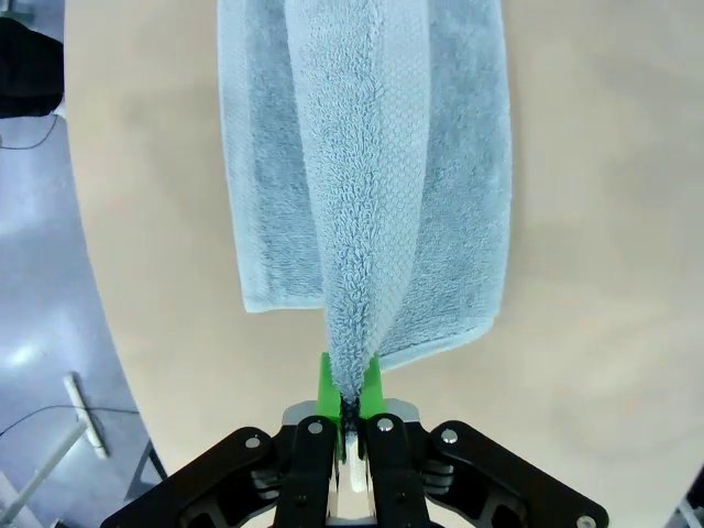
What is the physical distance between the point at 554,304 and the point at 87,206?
338mm

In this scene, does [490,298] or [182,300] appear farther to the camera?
[182,300]

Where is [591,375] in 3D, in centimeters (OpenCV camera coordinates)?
(18.5, 8.0, 26.2)

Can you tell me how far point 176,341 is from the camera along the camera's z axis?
276 mm

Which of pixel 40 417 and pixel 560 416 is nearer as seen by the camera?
pixel 560 416

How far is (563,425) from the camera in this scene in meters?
0.28

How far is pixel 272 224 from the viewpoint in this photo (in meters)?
0.23

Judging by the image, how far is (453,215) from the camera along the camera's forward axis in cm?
21.2

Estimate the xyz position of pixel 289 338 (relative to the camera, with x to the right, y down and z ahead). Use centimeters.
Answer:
(-4.1, 4.6, 26.7)

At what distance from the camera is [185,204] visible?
0.24 metres

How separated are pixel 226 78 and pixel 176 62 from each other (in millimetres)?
44

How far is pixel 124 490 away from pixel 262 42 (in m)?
2.34

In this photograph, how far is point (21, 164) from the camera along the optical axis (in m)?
1.14

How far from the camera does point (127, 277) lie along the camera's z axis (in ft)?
0.86

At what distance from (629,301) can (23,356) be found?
2.22m

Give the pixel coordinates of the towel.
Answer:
(364, 165)

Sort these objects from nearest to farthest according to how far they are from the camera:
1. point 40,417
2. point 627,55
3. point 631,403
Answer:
point 627,55 < point 631,403 < point 40,417

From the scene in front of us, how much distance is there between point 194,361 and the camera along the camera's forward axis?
0.28 meters
